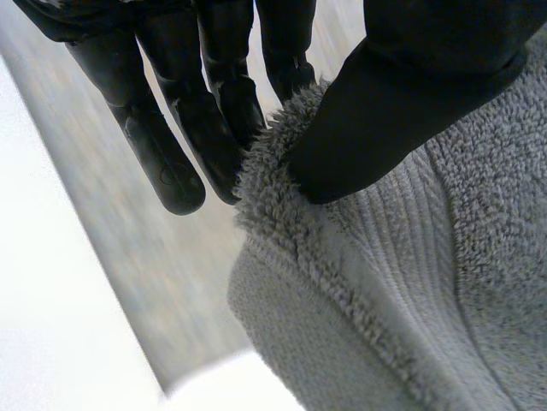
the spot at <191, 359> depth	27.1 inches
the spot at <28, 89> distance to camera	23.5 inches
the spot at <25, 111> z distance from camera	23.7 inches
the spot at <41, 379> camera range	20.6 inches
distance from camera to the spot at <118, 321>	25.1 inches
distance from camera to the spot at <38, 216>	23.1 inches
